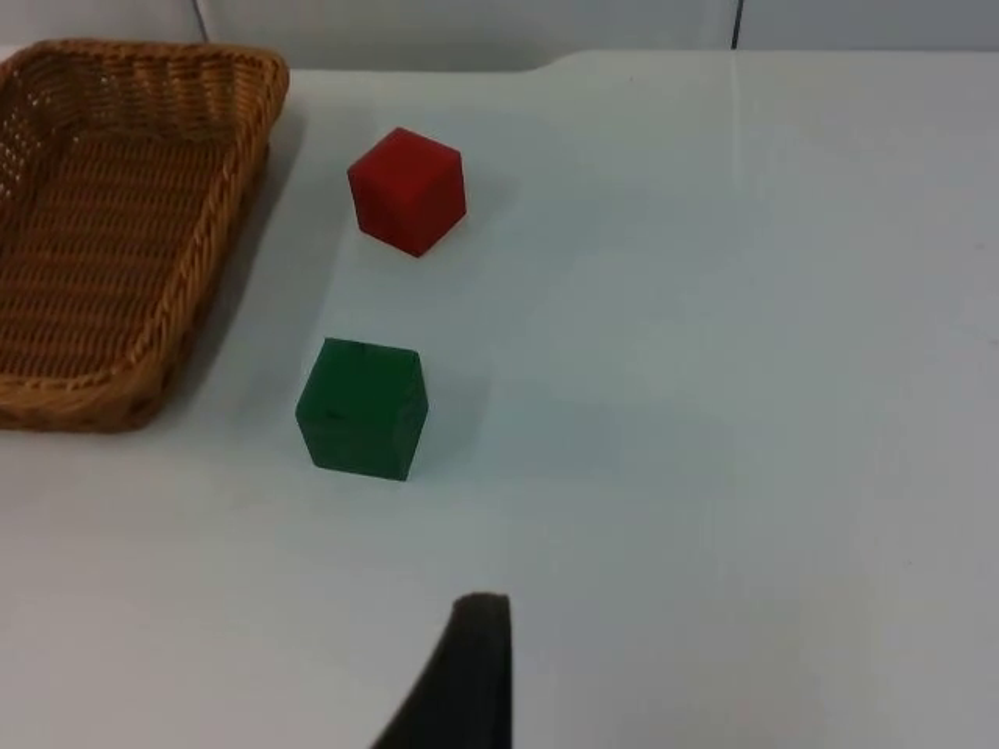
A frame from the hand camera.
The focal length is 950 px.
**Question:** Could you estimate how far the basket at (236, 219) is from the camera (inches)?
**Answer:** About 22.1 in

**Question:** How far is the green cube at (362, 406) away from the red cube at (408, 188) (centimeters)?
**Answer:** About 16.0 cm

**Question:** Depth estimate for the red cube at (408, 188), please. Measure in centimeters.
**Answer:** About 55.1 cm

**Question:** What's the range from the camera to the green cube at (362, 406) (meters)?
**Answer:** About 0.454 m

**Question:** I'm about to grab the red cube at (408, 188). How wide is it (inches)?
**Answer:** About 3.0 in

